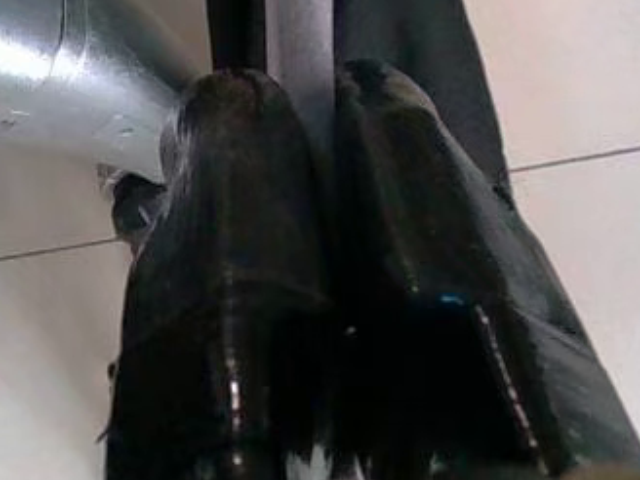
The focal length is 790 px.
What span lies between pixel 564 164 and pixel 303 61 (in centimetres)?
74.5

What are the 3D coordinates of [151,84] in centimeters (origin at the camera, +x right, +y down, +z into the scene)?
(-8.0, -7.4, 36.4)

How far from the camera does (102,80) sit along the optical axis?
34.0 cm

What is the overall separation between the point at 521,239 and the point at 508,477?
0.076ft

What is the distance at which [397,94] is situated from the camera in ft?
0.271

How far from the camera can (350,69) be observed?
0.088 m

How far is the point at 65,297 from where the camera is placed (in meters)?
0.837

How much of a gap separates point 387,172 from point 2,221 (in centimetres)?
88.4

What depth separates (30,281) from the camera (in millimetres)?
849

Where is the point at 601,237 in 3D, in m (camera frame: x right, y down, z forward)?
(0.260, -0.005, 0.760)

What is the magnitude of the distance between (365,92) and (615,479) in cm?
4.3

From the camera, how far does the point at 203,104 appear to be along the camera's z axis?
79mm

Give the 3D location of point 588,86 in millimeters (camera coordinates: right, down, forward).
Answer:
(271, -157, 813)

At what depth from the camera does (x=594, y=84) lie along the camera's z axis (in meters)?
0.811

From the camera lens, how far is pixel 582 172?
783mm

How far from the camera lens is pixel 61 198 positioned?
87.6 centimetres

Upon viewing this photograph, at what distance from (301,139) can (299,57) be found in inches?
0.51

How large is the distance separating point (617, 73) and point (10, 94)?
664 mm
